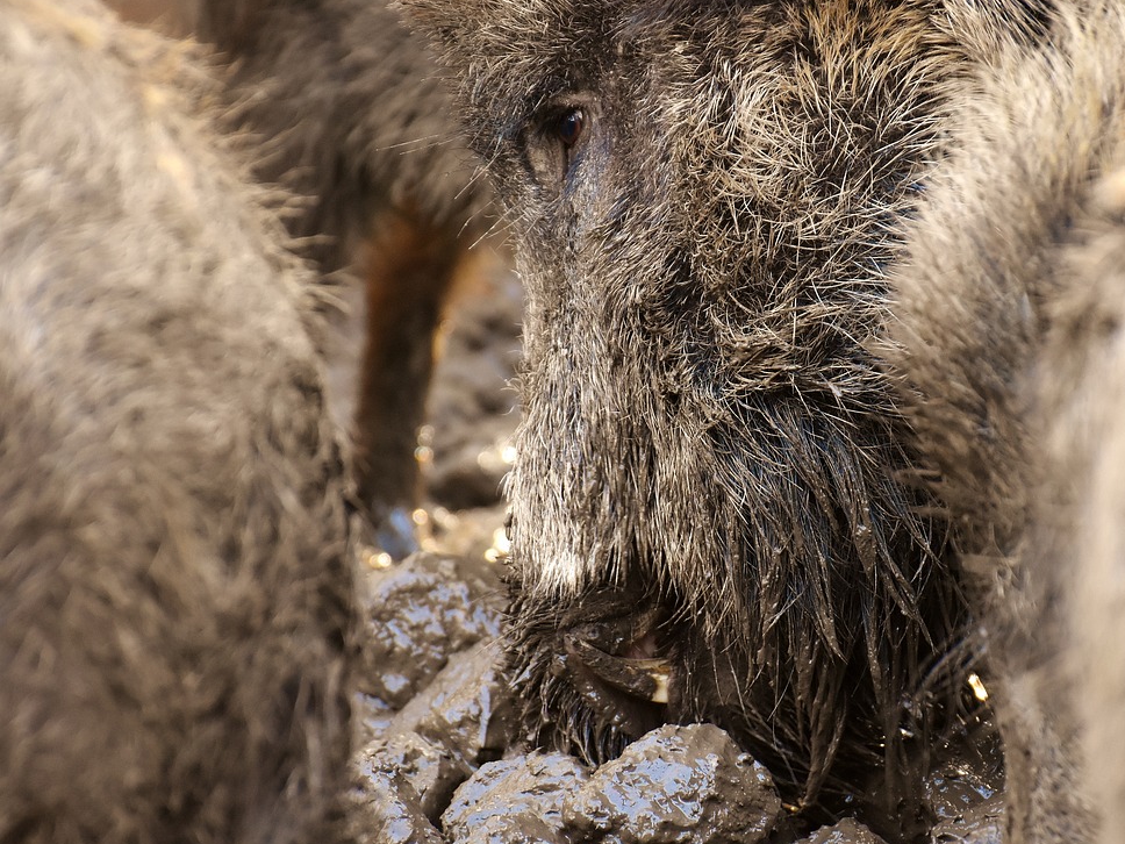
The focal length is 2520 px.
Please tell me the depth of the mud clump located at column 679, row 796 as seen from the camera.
Approx. 42.3 in.

